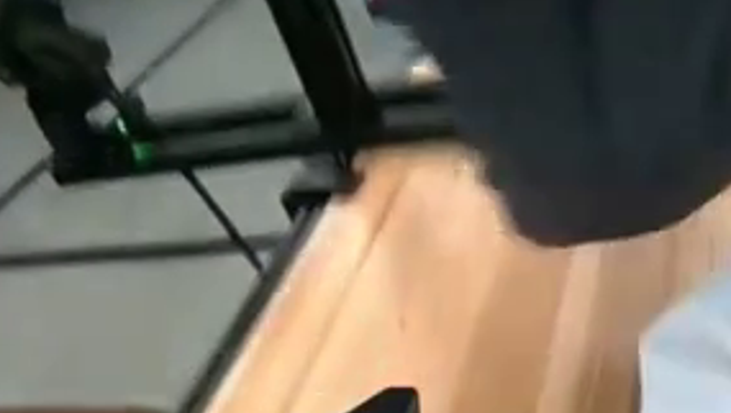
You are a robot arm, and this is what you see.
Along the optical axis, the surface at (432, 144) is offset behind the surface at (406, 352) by 0.182 m.
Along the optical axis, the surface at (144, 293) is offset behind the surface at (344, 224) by 1.530 m.
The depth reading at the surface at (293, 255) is 0.564 m.
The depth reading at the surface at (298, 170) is 0.653 m.
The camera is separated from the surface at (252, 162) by 0.706 m.
